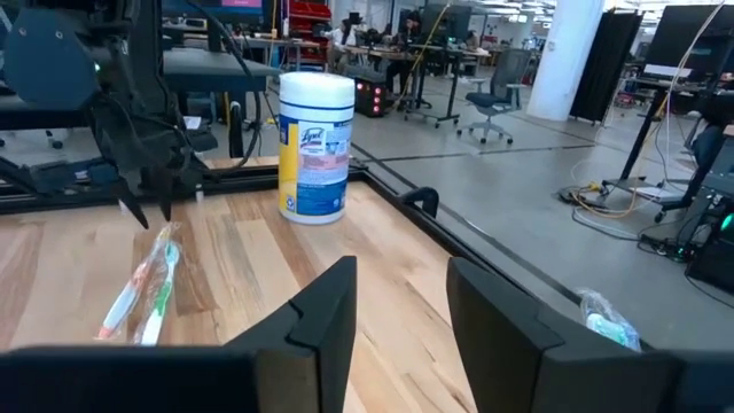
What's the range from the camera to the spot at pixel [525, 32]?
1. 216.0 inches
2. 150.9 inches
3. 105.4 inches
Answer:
1. 216.0 inches
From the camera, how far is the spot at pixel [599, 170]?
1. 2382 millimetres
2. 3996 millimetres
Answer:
2. 3996 millimetres
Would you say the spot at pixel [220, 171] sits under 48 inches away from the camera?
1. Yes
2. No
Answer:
1. Yes
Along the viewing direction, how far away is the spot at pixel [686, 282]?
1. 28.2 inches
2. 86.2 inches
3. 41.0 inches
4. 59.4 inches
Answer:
2. 86.2 inches
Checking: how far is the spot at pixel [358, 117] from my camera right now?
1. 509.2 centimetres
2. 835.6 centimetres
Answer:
1. 509.2 centimetres
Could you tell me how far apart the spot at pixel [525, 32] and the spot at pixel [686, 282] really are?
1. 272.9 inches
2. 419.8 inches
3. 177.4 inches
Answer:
3. 177.4 inches
